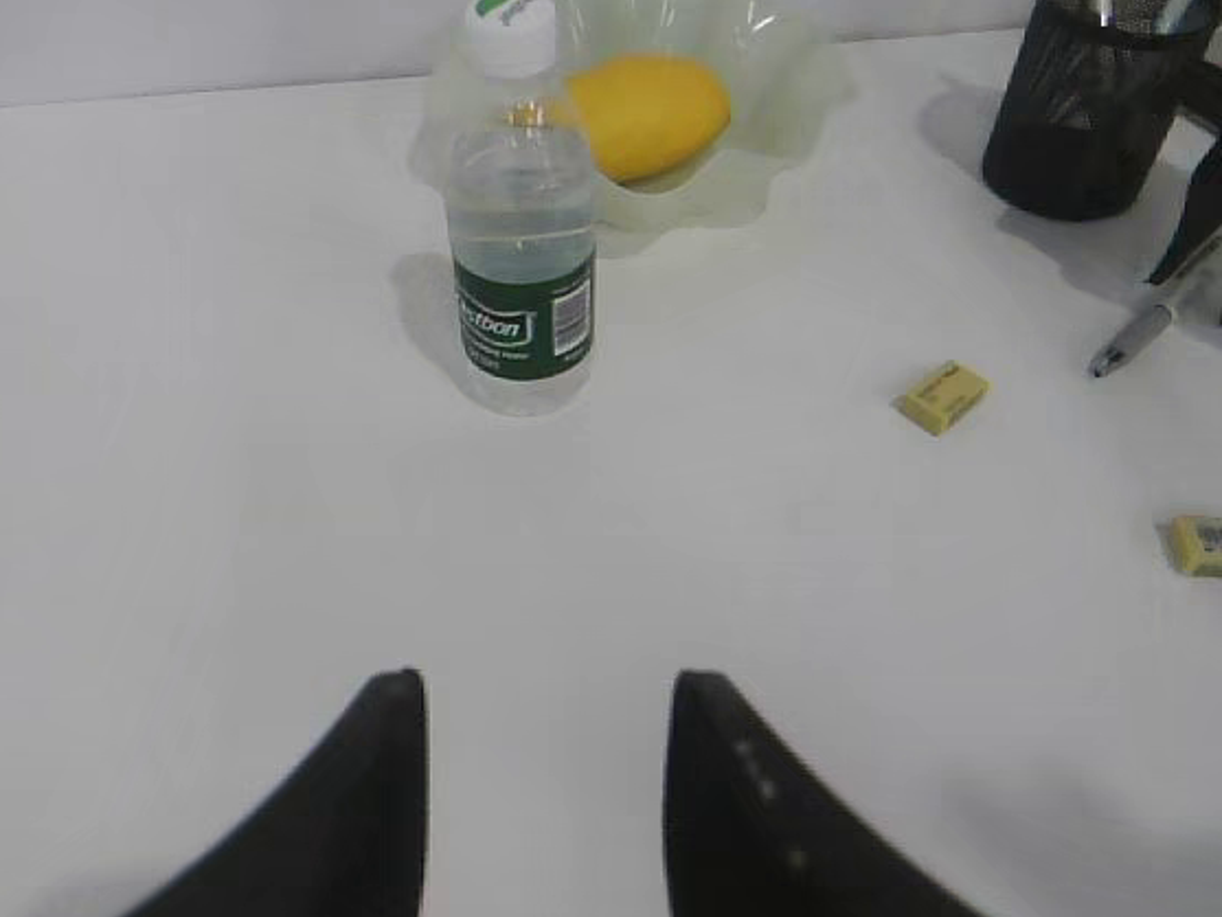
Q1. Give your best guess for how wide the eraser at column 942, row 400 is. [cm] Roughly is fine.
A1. 2

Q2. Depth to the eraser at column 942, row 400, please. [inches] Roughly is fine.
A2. 18

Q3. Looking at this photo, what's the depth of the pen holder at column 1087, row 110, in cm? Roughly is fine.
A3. 51

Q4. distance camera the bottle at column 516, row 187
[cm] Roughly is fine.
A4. 39

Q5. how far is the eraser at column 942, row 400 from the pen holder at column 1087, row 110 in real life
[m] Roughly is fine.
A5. 0.17

